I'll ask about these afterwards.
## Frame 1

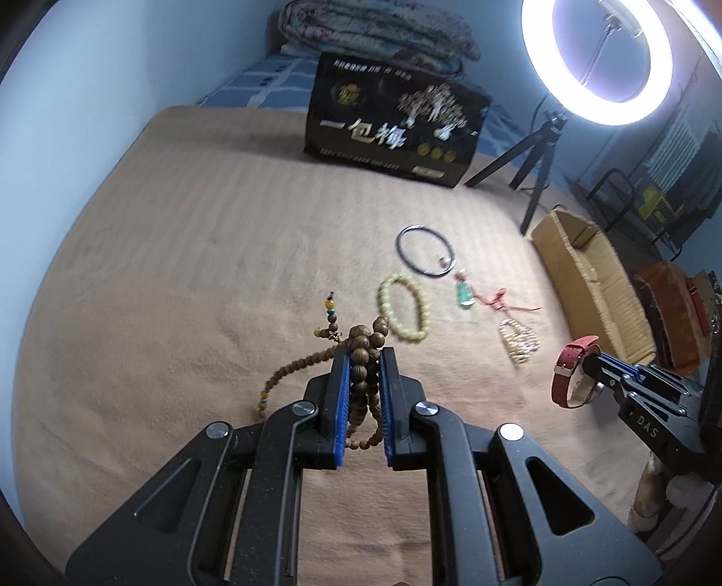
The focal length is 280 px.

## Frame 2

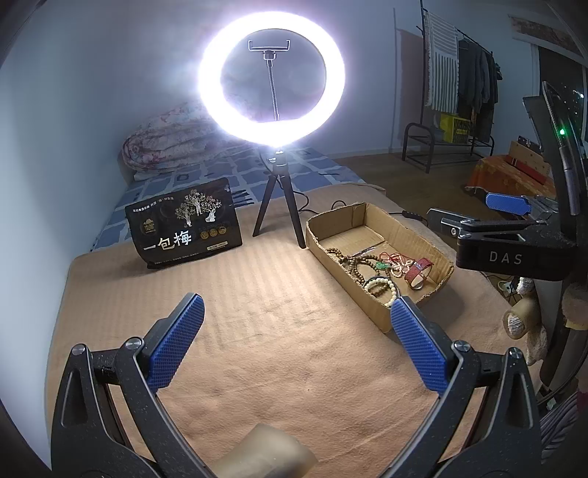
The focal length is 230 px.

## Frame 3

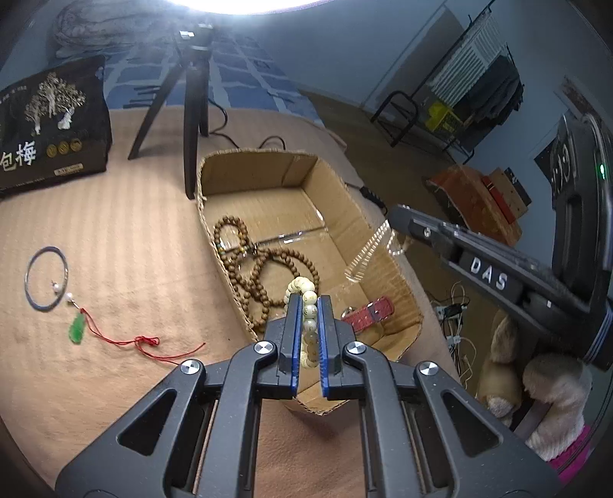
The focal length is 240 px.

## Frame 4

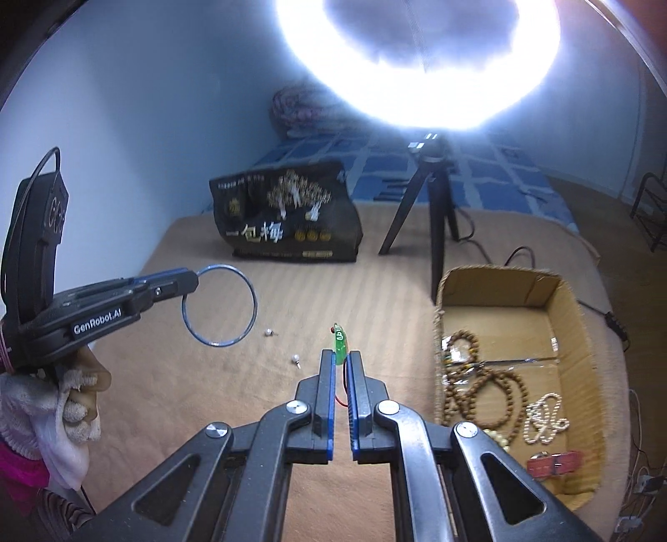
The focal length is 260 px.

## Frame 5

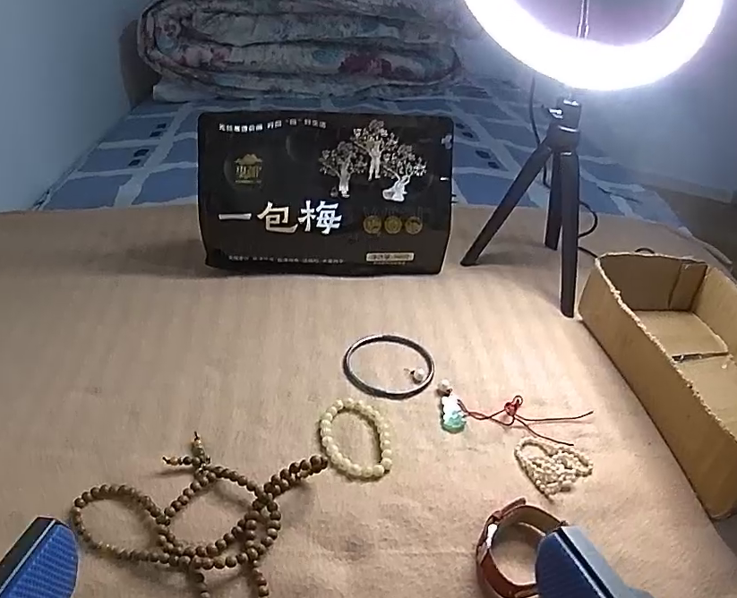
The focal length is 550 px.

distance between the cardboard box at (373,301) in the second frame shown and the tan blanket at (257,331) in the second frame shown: 179 millimetres
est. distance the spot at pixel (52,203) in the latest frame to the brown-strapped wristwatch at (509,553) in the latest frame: 716 millimetres
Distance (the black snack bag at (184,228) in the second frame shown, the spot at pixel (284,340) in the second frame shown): 296 millimetres
